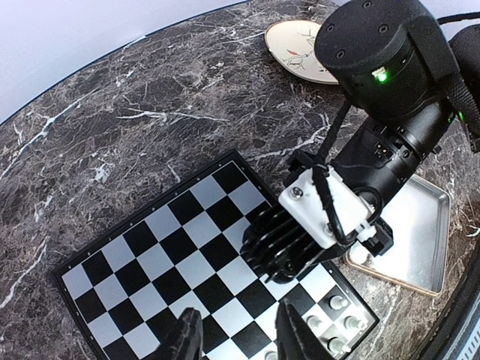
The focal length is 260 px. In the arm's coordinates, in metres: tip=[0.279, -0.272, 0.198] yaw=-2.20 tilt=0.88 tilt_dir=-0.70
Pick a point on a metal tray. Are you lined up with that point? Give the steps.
Metal tray: pixel (417, 214)
Where the gripper would land, going straight down: (225, 305)
Gap right in the image ≈ 0.283 m
Gap up in the image ≈ 0.097 m
Image right, in the arm's axes = (cos(yaw), sin(yaw)) = (cos(-2.20), sin(-2.20)) = (-0.589, -0.808)
Image up, in the arm's axes = (-sin(yaw), cos(yaw)) = (0.808, -0.589)
Move = gap right · image right + gap up · image up = 0.283 · (-0.589, -0.808) + 0.097 · (0.808, -0.589) = (-0.088, -0.286) m
New position = tip + move = (0.279, -0.272) + (-0.088, -0.286) = (0.191, -0.558) m
Length of the move = √((-0.088)² + (-0.286)²) = 0.299 m
Lined up (within 0.02 m)? 0.299 ≥ 0.02, so no
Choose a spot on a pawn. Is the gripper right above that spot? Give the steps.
Pawn: pixel (339, 303)
Where the gripper would land, going straight down: (225, 305)
Gap right in the image ≈ 0.121 m
Gap up in the image ≈ -0.007 m
Image right, in the arm's axes = (cos(yaw), sin(yaw)) = (cos(-2.20), sin(-2.20)) = (-0.589, -0.808)
Image up, in the arm's axes = (-sin(yaw), cos(yaw)) = (0.808, -0.589)
Move = gap right · image right + gap up · image up = 0.121 · (-0.589, -0.808) + (-0.007) · (0.808, -0.589) = (-0.077, -0.094) m
New position = tip + move = (0.279, -0.272) + (-0.077, -0.094) = (0.202, -0.366) m
Length of the move = √((-0.077)² + (-0.094)²) = 0.122 m
Lined up (within 0.02 m)? 0.122 ≥ 0.02, so no
